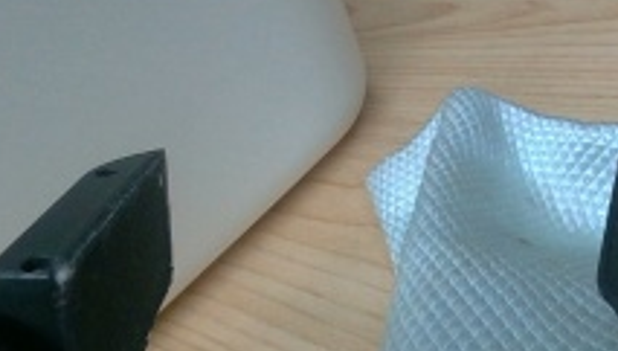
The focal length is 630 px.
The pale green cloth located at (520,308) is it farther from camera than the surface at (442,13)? no
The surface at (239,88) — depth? 0.19 m
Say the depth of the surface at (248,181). 0.21 m
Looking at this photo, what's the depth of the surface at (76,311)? 0.07 m
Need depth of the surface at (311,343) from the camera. 0.19 m
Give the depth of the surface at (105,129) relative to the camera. 0.17 m
